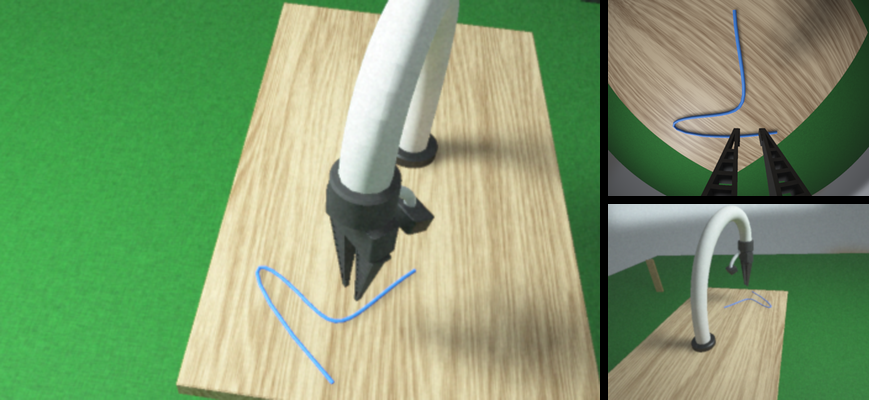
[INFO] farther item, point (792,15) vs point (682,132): Point (682,132).
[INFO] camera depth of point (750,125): 20 centimetres.
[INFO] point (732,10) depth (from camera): 14 centimetres.
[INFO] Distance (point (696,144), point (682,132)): 4 centimetres.
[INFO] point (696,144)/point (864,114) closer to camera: Point (696,144).
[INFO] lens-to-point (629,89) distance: 17 centimetres.
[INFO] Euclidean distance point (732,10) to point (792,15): 9 centimetres.
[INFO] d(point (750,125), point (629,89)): 27 centimetres.
